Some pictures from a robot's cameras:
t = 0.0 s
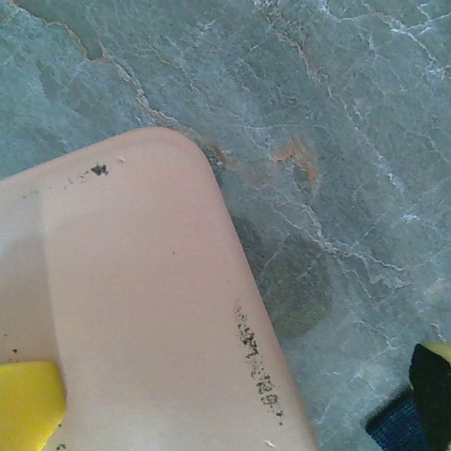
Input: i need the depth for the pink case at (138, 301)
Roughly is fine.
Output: 87mm
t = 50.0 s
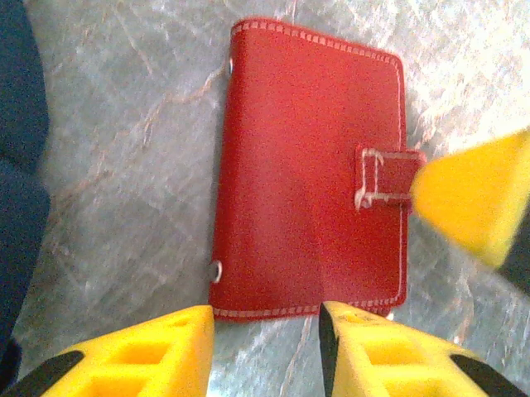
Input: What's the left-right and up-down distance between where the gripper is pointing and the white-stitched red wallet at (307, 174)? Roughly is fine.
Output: right 14mm / up 30mm
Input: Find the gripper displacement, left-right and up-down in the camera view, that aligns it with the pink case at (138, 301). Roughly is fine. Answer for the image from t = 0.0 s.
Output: left 22mm / up 18mm
